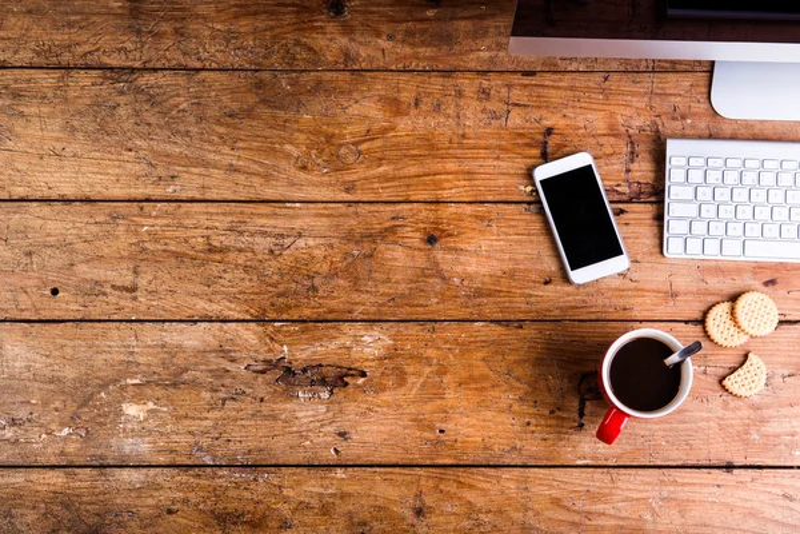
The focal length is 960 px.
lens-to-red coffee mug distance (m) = 0.95
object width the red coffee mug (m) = 0.09
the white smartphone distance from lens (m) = 1.02
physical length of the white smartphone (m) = 0.13
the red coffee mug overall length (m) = 0.13
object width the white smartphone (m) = 0.07
